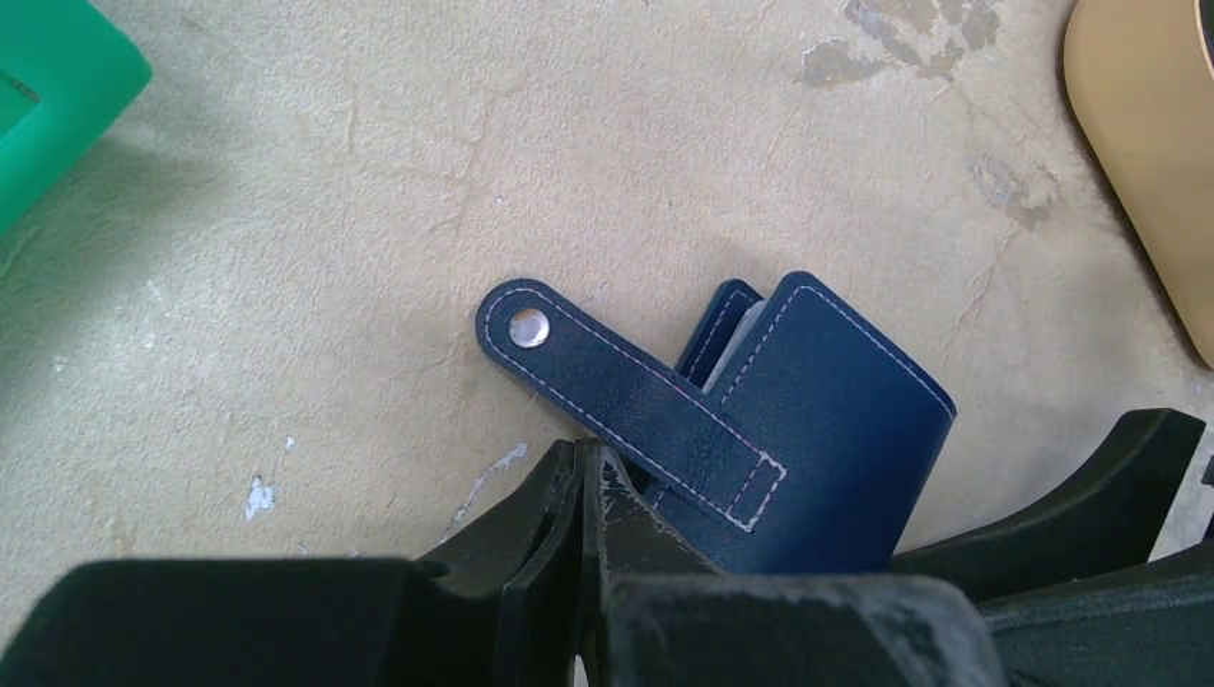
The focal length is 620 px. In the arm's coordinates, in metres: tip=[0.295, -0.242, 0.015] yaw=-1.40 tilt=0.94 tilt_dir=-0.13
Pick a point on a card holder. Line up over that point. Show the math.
Card holder: at (786, 458)
Where the gripper would land: (574, 450)
Gap right in the image ≈ 0.044 m
Gap up in the image ≈ -0.002 m
Image right, in the arm's axes = (cos(yaw), sin(yaw)) = (cos(-1.40), sin(-1.40)) = (0.170, -0.985)
Image up, in the arm's axes = (-sin(yaw), cos(yaw)) = (0.985, 0.170)
Move = gap right × image right + gap up × image up = 0.044 × (0.170, -0.985) + (-0.002) × (0.985, 0.170) = (0.006, -0.044) m
Goal = tip + move = (0.295, -0.242) + (0.006, -0.044) = (0.301, -0.286) m
Length of the move = √(0.006² + (-0.044)²) = 0.044 m
Lined up before the move (within 0.02 m)? 0.044 ≥ 0.02, so no
